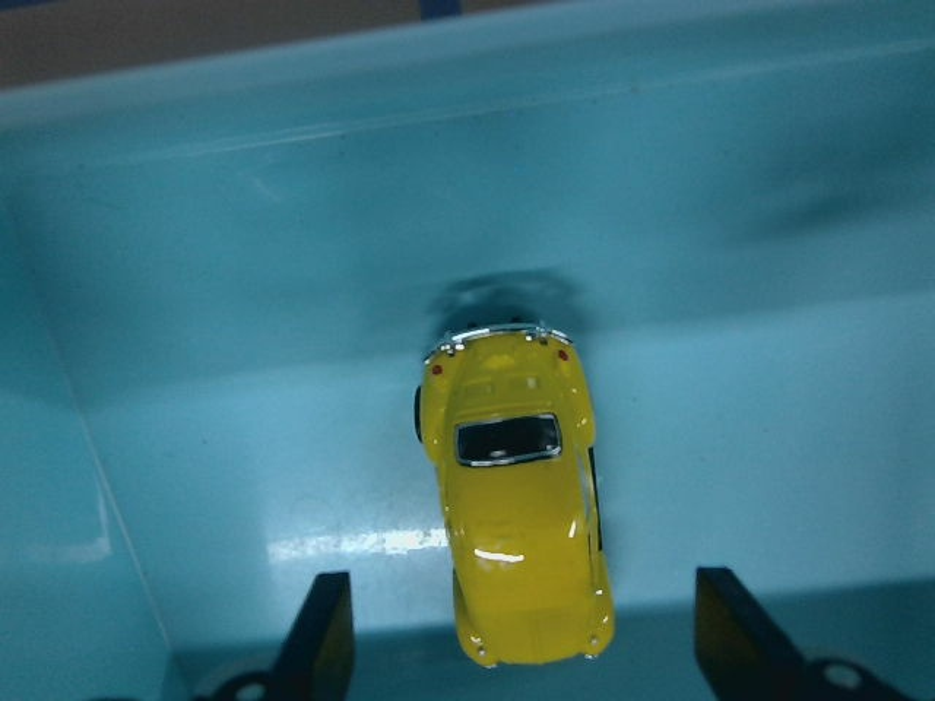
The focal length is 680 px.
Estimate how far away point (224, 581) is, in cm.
22.2
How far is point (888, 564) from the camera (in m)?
0.210
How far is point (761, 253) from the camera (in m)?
0.177
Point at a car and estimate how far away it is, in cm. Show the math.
Position in the image: (504, 415)
Edges: (441, 503), (594, 484)
Span in pixels = sqrt((594 - 441)^2 + (503 - 484)^2) = 154 px
Physical span: about 4.0 cm
Depth = focal length * physical span / span in pixels = 680 * 4.0 / 154 = 17.7 cm
